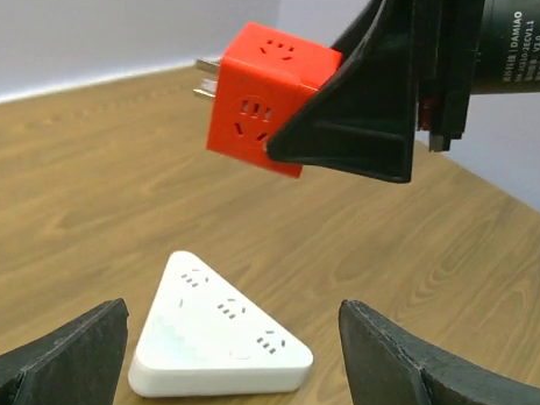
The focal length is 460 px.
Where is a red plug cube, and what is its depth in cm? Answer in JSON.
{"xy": [272, 71], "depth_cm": 23.3}
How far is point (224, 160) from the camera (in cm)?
57.2
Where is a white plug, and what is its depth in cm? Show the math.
Pixel: (207, 342)
Opposite edges: (148, 317), (305, 375)
Apparent size = sqrt((305 - 148)^2 + (375 - 317)^2) = 167 px
Physical size ≈ 12.4 cm
Distance = focal length * physical size / apparent size = 460 * 12.4 / 167 = 34.2 cm
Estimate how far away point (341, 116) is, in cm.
22.2
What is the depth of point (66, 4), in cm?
56.7
